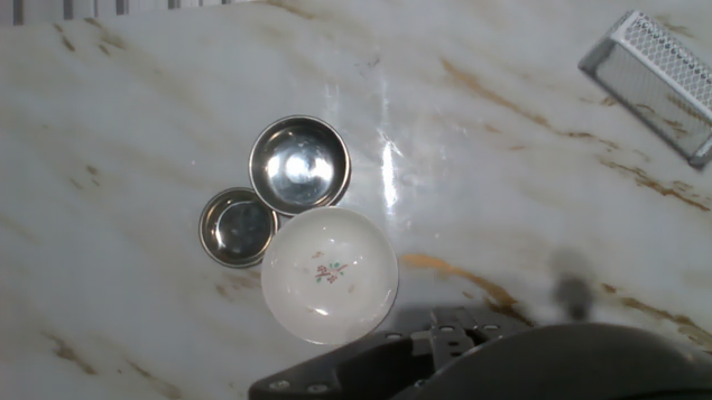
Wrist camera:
dist the spot at pixel x=382, y=202 to the spot at pixel x=412, y=152 (cm): 4.5
depth to the spot at pixel x=382, y=202 (cm): 39.6
depth at the spot at pixel x=52, y=82 (cm): 42.4
the spot at pixel x=362, y=231 → the spot at pixel x=52, y=82 length (cm): 28.4
the spot at pixel x=325, y=84 camera depth (cm): 40.6
the spot at pixel x=423, y=156 depth estimate (cm): 39.6
the spot at pixel x=362, y=231 distance from viewpoint (cm): 39.3
